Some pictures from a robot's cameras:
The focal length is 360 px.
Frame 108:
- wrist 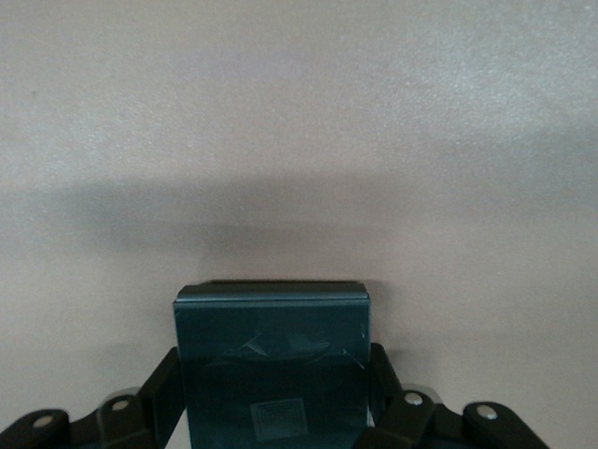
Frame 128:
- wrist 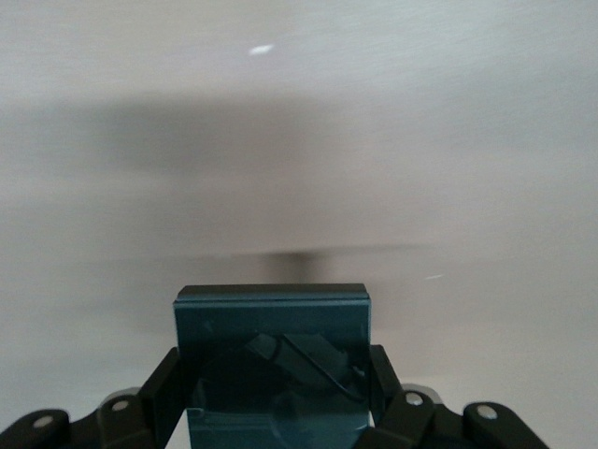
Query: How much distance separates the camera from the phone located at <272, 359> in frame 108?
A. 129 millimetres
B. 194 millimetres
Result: A
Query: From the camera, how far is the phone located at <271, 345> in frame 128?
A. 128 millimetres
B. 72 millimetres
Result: A
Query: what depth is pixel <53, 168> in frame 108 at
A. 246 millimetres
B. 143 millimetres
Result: B
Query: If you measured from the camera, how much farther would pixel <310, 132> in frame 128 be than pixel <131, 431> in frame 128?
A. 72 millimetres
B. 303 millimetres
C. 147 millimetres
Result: A
